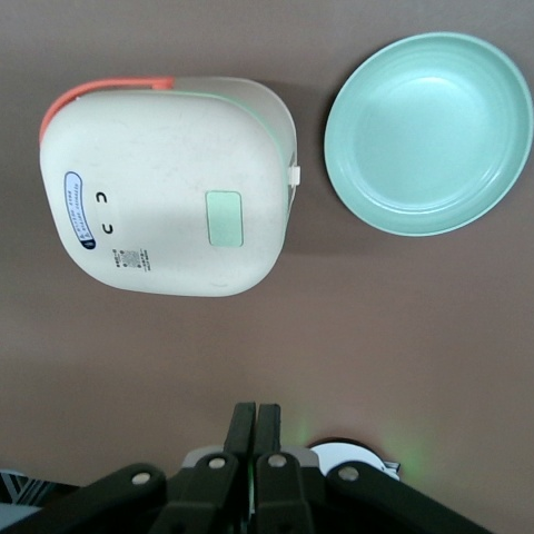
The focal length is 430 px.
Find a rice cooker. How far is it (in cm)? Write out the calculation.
Position in the image: (165, 184)
Opposite edges: (169, 78), (169, 294)
Apparent size = 294 - 78 = 216 px
Real size ~ 16.8 cm
Distance from the camera = focal length * real size / apparent size = 430 * 16.8 / 216 = 33.4 cm
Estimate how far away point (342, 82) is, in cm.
42.9
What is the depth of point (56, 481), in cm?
85.0
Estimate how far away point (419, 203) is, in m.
0.469
